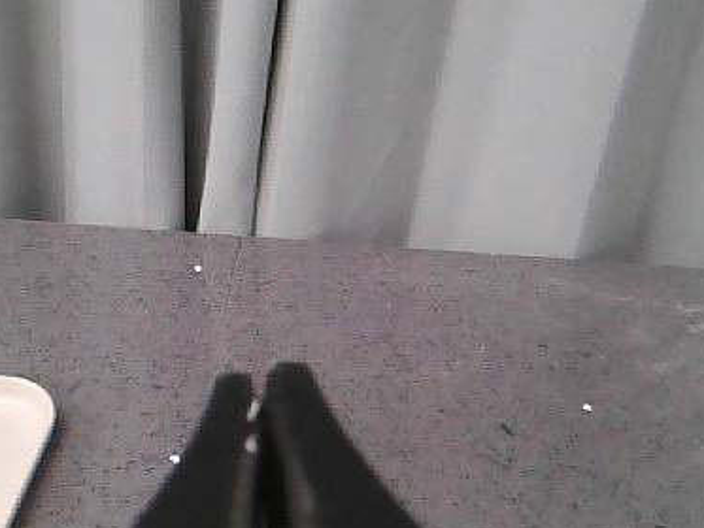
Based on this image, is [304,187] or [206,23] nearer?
[206,23]

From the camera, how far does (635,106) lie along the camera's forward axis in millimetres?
648

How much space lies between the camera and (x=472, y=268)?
67.7 cm

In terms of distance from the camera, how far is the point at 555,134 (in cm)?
66.1

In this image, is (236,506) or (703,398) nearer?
(236,506)

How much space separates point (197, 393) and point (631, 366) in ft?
0.87

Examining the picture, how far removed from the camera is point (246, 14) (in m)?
0.60

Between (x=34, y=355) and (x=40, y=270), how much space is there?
0.314ft

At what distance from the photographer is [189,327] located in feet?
1.92

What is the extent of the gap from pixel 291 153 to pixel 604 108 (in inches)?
8.41

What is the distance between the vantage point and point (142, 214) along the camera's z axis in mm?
684

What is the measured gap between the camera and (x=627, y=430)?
1.782 feet

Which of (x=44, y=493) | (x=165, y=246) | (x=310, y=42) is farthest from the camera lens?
(x=165, y=246)

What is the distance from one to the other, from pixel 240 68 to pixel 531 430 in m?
0.30

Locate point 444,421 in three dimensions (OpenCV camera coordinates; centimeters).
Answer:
(5.0, 8.7, 53.4)

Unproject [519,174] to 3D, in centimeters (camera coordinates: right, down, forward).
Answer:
(12.1, -6.5, 68.6)

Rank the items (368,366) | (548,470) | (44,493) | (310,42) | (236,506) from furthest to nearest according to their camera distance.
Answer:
(310,42) → (368,366) → (548,470) → (44,493) → (236,506)

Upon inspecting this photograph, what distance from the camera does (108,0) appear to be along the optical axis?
60.2 centimetres

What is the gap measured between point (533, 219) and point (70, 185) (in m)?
0.35

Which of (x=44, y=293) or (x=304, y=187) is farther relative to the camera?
(x=304, y=187)

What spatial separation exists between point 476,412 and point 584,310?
0.14 meters

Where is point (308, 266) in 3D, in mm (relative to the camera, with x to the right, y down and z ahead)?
(-31, 2, 660)

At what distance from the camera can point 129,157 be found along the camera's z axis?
0.66 metres
